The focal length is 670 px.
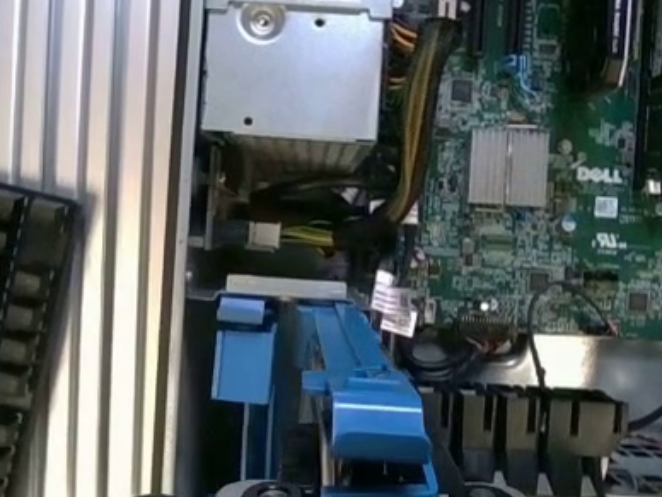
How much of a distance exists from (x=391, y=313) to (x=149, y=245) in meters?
0.165

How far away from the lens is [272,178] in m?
0.327

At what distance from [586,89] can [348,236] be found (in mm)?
145

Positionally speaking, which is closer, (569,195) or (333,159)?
(333,159)

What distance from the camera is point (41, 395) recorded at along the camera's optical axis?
400mm

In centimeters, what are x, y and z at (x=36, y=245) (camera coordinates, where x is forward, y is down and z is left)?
(37.7, -0.2, 16.8)

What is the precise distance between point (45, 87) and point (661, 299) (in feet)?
1.276

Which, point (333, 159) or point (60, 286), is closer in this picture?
point (333, 159)

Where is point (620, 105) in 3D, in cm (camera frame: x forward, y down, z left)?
(39.1, -8.3, -16.7)

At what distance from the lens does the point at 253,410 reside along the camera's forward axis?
0.908 feet

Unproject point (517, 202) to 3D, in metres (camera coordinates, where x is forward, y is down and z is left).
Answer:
(0.382, -0.026, -0.105)

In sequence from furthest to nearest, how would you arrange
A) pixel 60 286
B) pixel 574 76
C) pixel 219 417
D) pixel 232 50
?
pixel 60 286 > pixel 574 76 > pixel 219 417 > pixel 232 50

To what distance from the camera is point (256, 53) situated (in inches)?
9.35

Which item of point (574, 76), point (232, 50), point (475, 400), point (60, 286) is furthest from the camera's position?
point (60, 286)

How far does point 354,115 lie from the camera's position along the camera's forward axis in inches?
9.43

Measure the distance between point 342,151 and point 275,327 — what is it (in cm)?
7.3

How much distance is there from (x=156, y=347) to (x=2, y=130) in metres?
0.163

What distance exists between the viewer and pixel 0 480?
0.380 metres

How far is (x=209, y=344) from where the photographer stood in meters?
0.269

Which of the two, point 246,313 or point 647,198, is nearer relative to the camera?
point 246,313

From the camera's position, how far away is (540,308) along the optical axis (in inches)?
15.44

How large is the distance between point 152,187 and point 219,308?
0.613 ft

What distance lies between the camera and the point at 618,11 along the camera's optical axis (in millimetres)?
320
